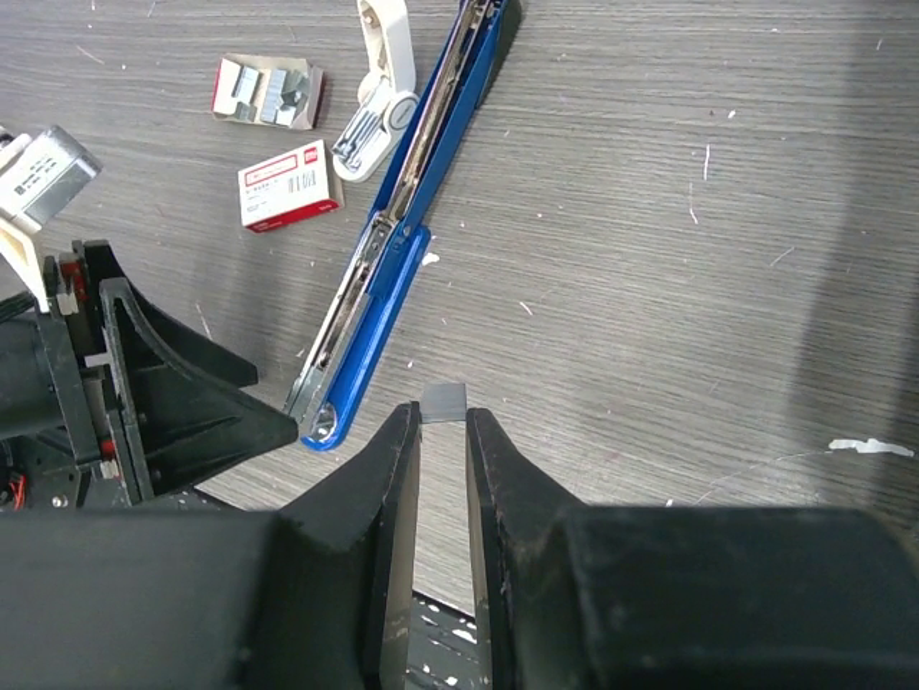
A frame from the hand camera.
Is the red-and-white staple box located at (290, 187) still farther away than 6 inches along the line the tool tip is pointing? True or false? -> true
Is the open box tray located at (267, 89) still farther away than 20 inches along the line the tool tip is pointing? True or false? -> false
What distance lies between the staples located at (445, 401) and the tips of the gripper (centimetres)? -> 0.7 centimetres
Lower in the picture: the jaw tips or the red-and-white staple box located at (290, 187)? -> the jaw tips
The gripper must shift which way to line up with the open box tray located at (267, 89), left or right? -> left
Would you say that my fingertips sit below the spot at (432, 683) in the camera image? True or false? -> false
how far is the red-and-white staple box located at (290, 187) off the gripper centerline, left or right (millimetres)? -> 98 millimetres left
